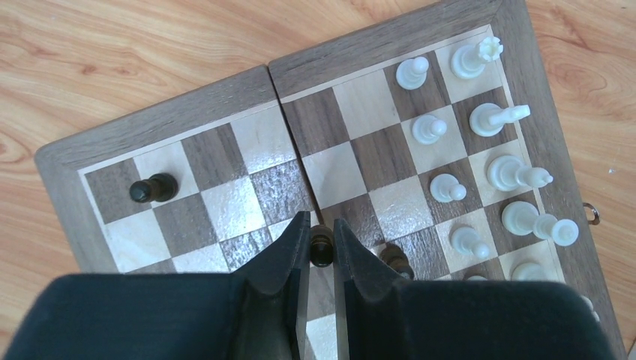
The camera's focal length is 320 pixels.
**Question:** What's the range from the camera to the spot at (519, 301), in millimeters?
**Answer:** 33 mm.

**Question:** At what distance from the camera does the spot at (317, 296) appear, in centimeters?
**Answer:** 18.8 cm.

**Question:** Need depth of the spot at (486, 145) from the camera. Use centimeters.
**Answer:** 18.0 cm.

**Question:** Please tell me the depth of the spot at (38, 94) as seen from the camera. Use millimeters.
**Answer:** 202 mm.

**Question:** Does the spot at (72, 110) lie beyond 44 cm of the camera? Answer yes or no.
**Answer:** No.

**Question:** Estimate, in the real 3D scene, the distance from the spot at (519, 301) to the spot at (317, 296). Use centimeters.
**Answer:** 16.6 cm.

